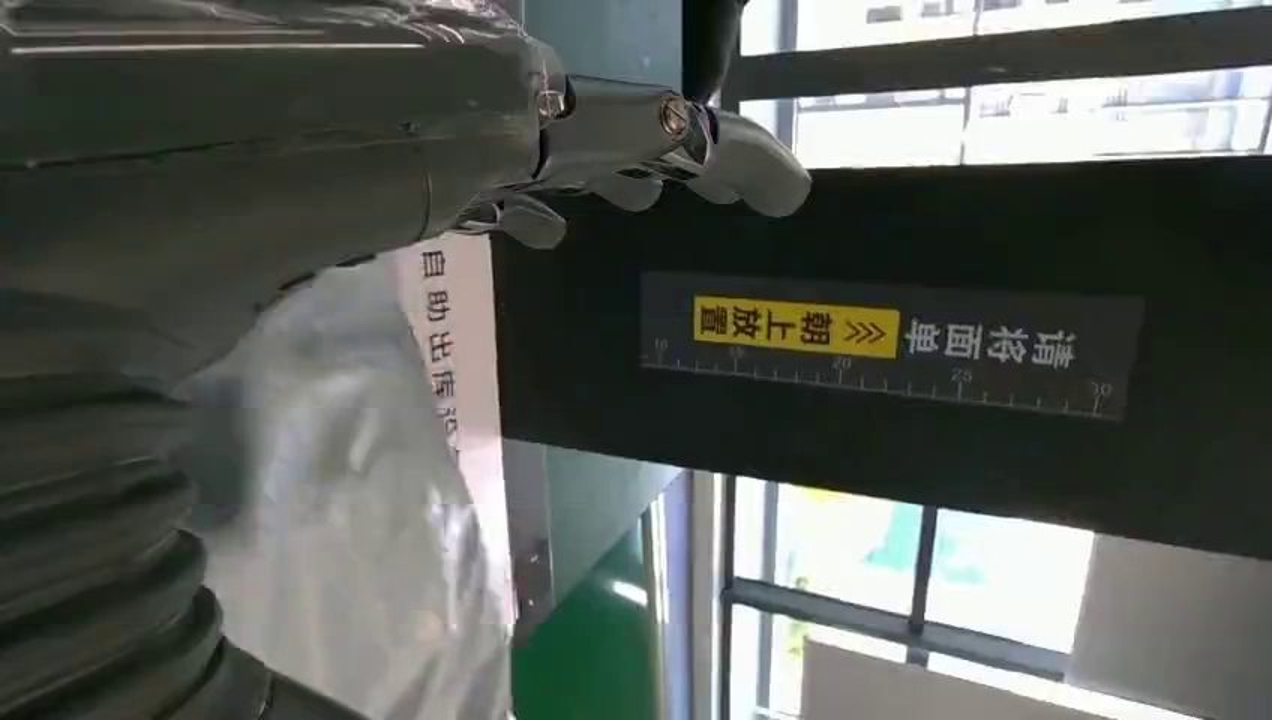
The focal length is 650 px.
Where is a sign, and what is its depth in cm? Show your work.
Position in the image: (1022, 351)
Edges: (642, 328), (1132, 359)
Apparent size = √((1132 − 642)² + (359 − 328)²) = 491 px
Actual size ≈ 19.5 cm
Distance from the camera = focal length × actual size / apparent size = 650 × 19.5 / 491 = 25.8 cm
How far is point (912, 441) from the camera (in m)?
0.27
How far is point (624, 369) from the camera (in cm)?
32.2
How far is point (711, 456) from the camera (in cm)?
31.2
